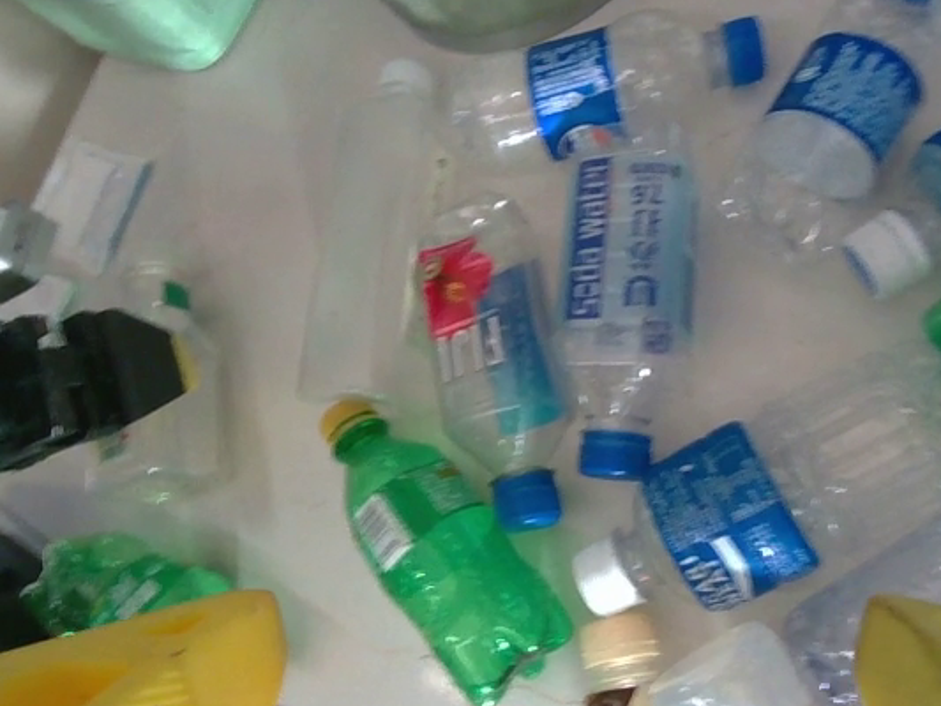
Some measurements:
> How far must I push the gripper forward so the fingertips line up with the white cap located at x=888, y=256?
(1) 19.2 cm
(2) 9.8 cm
1
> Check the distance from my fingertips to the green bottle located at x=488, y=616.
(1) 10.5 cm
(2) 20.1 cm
2
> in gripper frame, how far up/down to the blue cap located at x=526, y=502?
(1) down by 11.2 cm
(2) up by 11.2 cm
1
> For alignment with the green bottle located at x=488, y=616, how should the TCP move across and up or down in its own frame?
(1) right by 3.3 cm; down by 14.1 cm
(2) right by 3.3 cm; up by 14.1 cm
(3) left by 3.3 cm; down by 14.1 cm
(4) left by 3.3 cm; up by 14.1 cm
3
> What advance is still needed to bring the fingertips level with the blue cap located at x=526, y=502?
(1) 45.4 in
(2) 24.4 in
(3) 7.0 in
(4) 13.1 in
3
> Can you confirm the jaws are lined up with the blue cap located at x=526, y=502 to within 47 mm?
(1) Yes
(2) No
2
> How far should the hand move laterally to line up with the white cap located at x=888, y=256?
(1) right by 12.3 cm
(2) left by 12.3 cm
1
